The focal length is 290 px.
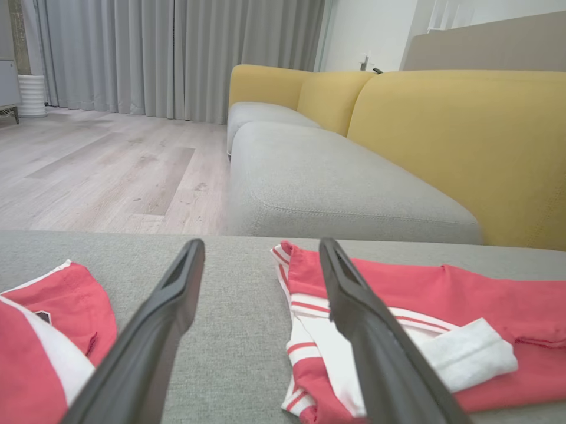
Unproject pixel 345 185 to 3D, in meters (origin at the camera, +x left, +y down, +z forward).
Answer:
(-0.139, -0.059, 0.666)

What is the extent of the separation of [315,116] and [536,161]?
1589 millimetres

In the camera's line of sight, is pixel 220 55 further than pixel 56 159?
Yes

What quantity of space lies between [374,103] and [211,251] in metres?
1.26

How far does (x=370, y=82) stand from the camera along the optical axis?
145.0cm

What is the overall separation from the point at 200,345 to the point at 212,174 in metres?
1.56

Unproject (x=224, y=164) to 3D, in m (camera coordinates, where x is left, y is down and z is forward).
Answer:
(0.387, -0.320, 1.913)

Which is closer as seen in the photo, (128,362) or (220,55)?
(128,362)

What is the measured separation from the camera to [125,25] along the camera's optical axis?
284.5cm

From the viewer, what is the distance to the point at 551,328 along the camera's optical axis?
0.23 metres

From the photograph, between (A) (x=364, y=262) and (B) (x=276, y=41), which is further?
(B) (x=276, y=41)

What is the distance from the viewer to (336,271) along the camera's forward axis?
0.09 m

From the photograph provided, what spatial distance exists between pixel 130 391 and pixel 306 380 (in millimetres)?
138

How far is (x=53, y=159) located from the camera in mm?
1530

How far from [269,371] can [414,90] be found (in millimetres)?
1151

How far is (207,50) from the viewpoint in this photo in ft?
10.13

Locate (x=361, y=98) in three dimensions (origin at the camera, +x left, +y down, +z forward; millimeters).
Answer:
(-388, -569, 1492)

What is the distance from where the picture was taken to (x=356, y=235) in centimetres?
59.4

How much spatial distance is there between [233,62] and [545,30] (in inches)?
111.57

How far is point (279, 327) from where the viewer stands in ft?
0.72

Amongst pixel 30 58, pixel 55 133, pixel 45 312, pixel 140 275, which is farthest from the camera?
pixel 30 58

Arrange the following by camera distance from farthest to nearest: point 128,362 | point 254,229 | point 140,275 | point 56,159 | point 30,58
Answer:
point 30,58 → point 56,159 → point 254,229 → point 140,275 → point 128,362

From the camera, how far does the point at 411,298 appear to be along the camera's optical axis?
0.800ft
